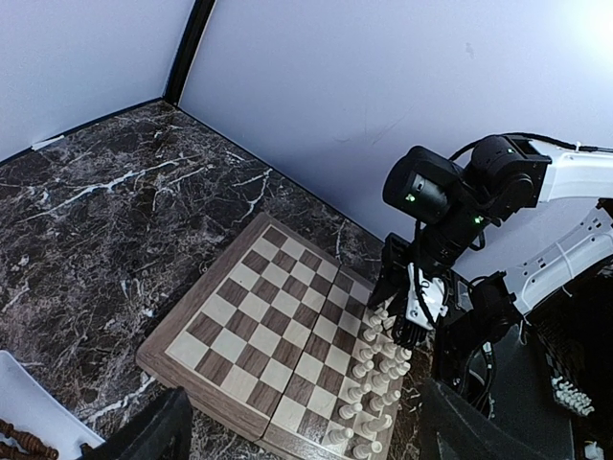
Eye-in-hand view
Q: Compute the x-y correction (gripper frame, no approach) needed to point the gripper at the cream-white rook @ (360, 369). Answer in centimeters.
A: 7.0 cm right, then 20.9 cm down
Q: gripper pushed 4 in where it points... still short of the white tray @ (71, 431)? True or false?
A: false
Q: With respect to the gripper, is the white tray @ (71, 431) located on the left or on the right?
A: left
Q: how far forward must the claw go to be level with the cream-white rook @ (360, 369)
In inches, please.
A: 8.0 in
